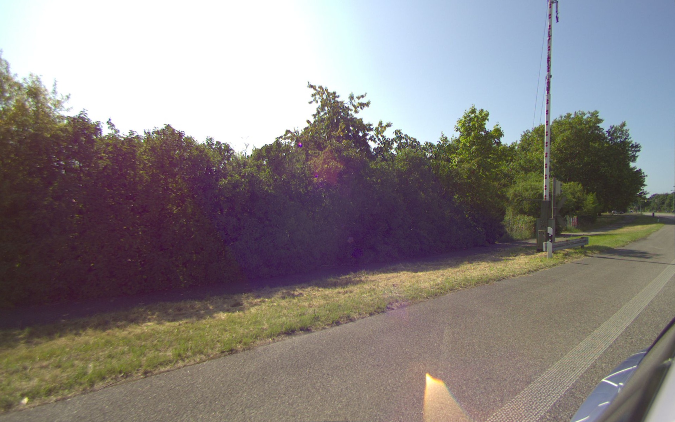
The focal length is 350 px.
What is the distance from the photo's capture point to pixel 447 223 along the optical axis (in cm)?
1726

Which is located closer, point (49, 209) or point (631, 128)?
point (49, 209)

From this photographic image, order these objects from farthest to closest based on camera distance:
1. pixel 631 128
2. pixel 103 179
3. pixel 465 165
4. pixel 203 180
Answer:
1. pixel 631 128
2. pixel 465 165
3. pixel 203 180
4. pixel 103 179

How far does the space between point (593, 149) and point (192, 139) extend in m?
60.2

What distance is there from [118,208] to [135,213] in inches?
40.4

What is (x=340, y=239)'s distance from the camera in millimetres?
11953

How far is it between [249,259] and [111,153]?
421cm

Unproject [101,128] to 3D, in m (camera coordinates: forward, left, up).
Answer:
(8.35, 5.54, 1.82)

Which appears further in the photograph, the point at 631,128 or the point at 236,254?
the point at 631,128

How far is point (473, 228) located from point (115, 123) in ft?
55.3

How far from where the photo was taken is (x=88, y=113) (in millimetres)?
8662

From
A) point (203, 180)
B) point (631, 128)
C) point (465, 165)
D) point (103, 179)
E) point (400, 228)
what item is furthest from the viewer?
point (631, 128)

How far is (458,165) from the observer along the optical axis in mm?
17494

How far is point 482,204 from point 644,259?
879cm

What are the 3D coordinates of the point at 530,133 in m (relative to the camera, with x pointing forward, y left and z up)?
(66.20, -37.44, 13.49)

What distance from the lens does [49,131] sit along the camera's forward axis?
8.02 meters

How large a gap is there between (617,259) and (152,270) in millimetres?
13314

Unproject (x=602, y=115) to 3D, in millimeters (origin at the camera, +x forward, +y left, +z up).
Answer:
(52356, -40401, 13135)

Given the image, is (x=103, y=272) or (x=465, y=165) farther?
(x=465, y=165)

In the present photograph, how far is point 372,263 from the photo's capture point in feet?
39.1

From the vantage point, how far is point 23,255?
666cm

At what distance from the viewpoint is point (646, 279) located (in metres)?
7.81

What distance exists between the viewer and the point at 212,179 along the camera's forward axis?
9.16m
